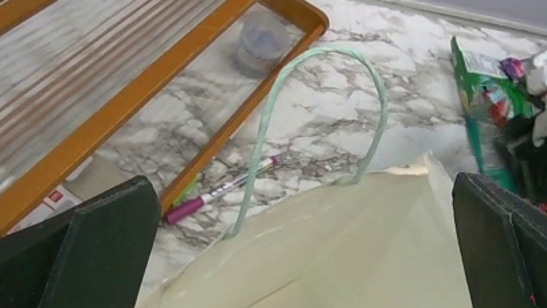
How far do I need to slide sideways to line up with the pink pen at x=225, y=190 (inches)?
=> left: 4.1 inches
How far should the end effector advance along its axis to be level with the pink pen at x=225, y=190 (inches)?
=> 8.9 inches
